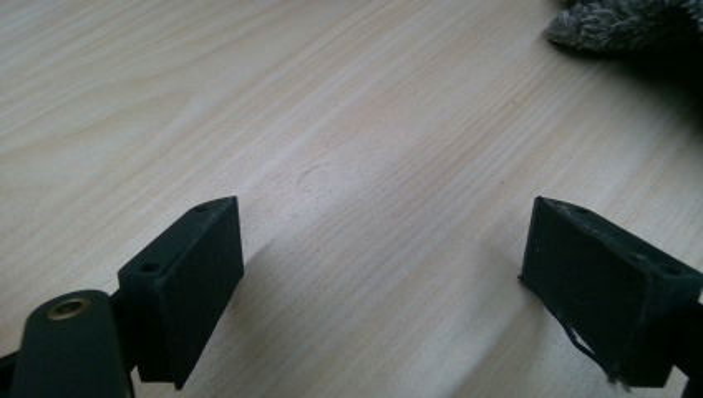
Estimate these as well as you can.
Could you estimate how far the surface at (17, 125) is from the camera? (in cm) 13.1cm
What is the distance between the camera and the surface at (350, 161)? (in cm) 12.2cm
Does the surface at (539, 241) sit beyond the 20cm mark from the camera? No
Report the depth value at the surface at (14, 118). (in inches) 5.2in
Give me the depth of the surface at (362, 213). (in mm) 113mm
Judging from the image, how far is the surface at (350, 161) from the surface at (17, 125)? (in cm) 12.3cm
